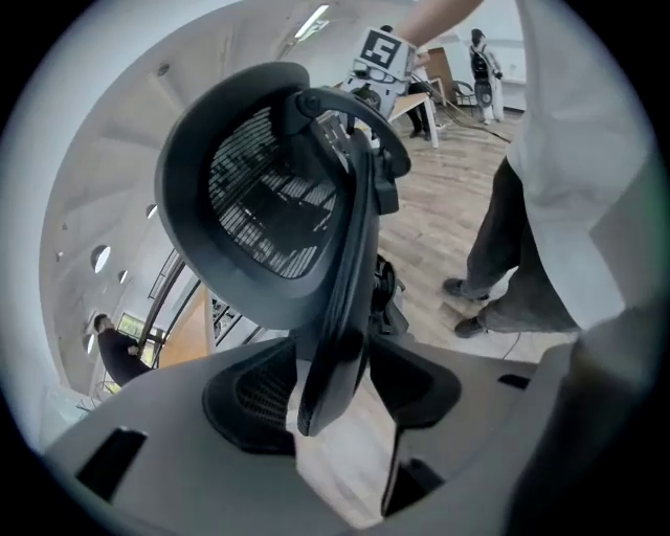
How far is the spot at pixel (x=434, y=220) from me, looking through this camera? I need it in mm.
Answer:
Around 1200 mm.
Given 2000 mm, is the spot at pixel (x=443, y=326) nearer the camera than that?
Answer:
Yes.
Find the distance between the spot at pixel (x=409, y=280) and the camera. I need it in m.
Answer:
The depth is 1.067 m.
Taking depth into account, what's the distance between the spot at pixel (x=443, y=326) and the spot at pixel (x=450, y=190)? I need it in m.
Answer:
Approximately 1.313 m.
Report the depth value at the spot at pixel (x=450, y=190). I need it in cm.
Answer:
Somewhere near 127.7 cm.
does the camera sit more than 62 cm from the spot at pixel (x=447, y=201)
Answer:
Yes.
